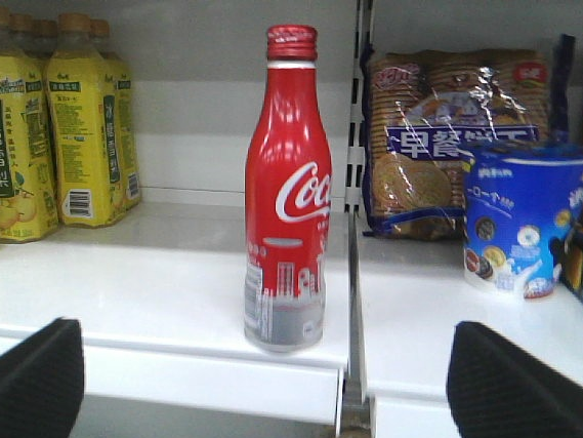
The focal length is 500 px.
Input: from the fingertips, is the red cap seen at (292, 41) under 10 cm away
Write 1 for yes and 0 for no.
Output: 0
